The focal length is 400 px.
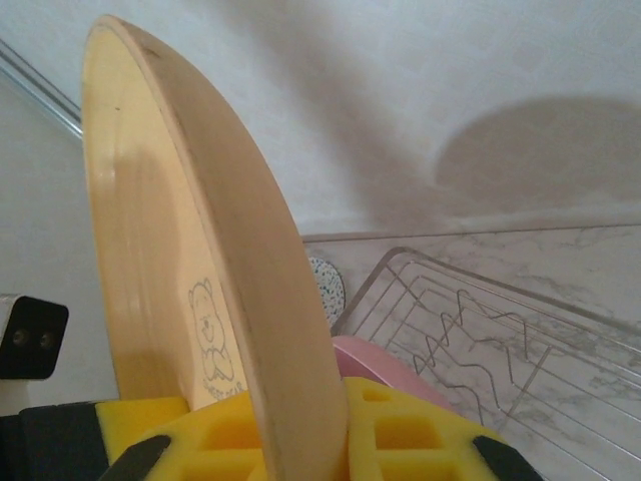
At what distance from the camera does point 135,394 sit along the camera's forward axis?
0.596ft

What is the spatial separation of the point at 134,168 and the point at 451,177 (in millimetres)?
431

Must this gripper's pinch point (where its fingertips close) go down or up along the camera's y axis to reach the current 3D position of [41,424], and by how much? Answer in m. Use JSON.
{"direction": "down", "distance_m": 0.041}

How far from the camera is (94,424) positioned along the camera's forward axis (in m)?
0.165

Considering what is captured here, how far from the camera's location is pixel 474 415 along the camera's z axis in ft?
1.450

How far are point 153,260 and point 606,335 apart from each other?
462mm

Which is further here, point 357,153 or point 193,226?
point 357,153

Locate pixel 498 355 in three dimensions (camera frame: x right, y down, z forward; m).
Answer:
(0.212, 0.132, 0.466)

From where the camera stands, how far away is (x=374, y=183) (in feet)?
1.865

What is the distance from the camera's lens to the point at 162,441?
2.44 inches

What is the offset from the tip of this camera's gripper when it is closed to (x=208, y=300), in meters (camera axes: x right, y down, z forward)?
(-0.036, -0.018, 0.032)

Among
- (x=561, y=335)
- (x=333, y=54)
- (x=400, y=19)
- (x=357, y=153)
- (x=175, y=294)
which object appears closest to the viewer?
(x=175, y=294)

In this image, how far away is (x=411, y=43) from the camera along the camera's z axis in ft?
1.209

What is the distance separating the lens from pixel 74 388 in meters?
0.684

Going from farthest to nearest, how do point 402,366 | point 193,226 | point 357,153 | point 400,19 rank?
point 357,153
point 400,19
point 402,366
point 193,226

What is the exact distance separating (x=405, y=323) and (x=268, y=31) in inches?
16.00

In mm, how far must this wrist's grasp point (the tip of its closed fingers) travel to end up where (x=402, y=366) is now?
239

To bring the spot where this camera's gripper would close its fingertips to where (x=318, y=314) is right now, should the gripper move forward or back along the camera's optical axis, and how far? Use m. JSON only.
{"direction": "back", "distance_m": 0.029}

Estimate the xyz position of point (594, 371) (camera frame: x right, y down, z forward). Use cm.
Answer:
(28.4, 13.2, 40.4)

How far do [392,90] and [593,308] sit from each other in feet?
1.084

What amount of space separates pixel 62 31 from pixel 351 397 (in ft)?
2.129

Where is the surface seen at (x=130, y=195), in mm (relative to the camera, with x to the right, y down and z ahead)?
(-77, -19, 159)

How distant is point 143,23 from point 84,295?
482 mm

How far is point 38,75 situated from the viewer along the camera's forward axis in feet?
2.076

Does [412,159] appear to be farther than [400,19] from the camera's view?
Yes

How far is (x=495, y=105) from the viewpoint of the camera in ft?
1.295

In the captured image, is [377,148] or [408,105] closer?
[408,105]
